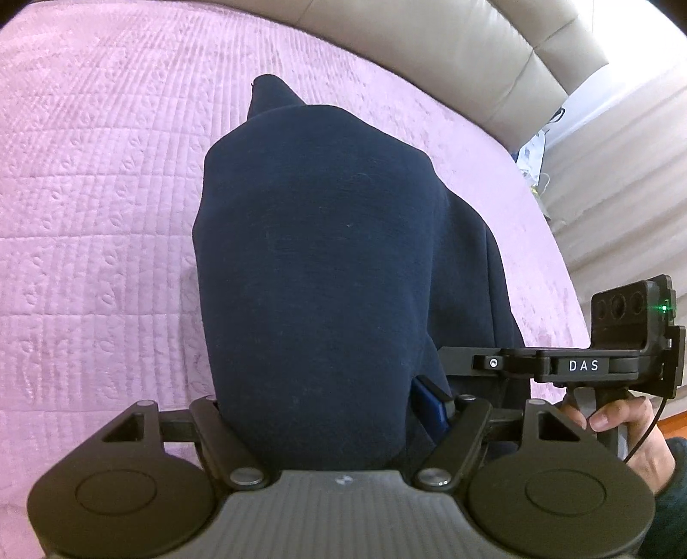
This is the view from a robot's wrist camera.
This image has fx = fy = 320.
Along the camera's viewing axis, the surface at (284,413) is 79 mm out.
Ranking the surface at (499,198) and the surface at (302,46) by depth, the farther comes out as the surface at (499,198).
Between the surface at (148,516) and the surface at (241,87), the distance is 421 mm.
The range from the camera to the surface at (148,516) is 40 mm.
